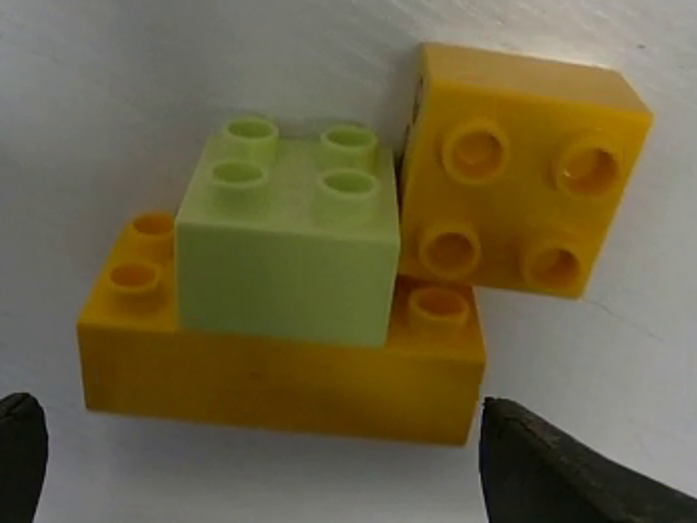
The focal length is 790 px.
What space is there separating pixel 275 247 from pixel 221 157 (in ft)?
0.07

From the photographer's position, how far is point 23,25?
12.6 cm

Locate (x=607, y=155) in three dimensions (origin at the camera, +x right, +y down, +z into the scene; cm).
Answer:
(3.6, -1.5, 11.5)

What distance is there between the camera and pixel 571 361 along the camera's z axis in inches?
6.26

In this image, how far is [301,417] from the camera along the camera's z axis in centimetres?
12.7

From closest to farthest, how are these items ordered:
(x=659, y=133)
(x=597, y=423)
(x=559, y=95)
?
(x=559, y=95)
(x=659, y=133)
(x=597, y=423)

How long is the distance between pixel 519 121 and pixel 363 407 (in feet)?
0.16

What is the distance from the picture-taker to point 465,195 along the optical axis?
4.67 inches

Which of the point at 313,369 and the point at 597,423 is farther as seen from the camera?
the point at 597,423

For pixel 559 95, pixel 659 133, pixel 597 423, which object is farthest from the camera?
pixel 597 423

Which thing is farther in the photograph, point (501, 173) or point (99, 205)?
point (99, 205)

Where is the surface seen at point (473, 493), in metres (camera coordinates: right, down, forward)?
(0.029, 0.053, 0.180)

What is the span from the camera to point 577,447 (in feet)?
0.38

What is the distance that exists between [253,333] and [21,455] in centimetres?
5.0

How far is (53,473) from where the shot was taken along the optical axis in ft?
0.59

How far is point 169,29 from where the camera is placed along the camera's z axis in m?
0.13

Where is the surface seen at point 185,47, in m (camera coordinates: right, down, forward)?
(-0.026, -0.034, 0.127)

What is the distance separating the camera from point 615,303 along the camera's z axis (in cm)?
15.2

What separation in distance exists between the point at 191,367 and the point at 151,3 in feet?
0.19

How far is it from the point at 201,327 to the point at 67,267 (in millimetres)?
46

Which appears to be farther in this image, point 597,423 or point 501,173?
point 597,423

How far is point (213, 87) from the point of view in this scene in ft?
0.43

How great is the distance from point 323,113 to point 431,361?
45mm
